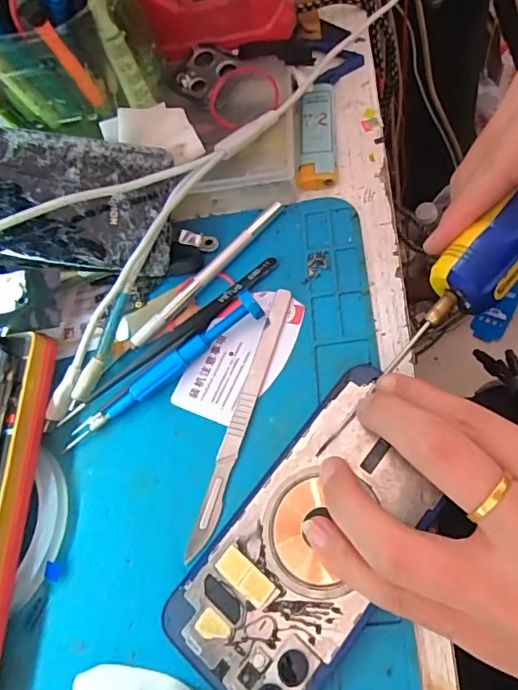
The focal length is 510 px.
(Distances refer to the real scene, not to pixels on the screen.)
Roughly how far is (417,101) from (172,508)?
84.8cm

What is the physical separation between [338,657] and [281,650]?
0.022 m

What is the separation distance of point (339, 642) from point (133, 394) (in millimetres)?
147

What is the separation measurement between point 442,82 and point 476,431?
851 millimetres

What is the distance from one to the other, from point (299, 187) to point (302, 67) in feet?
0.241

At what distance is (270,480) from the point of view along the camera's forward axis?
0.768ft

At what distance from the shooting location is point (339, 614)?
0.676 feet

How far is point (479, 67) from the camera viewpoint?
81.1 cm

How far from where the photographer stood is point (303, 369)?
0.259 m

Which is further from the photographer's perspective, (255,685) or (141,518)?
(141,518)

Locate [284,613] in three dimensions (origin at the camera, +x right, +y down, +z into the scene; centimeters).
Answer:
(1.2, 10.7, 21.3)

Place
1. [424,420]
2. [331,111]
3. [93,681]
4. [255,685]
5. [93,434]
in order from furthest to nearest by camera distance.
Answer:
[331,111], [93,434], [93,681], [255,685], [424,420]

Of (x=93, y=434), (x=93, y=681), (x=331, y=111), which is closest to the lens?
(x=93, y=681)

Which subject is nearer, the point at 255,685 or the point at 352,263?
the point at 255,685

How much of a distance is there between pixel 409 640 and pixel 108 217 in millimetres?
246

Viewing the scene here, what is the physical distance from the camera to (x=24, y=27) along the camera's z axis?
9.56 inches

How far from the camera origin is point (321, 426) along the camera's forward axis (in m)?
0.237

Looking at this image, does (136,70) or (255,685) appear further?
(136,70)

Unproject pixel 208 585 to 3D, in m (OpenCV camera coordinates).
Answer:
(-0.019, 0.100, 0.226)

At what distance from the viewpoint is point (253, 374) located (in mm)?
263

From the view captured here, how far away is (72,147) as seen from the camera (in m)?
0.281

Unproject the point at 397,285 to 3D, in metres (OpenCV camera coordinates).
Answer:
(0.075, -0.032, 0.264)

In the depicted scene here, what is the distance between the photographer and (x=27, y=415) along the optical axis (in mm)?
278
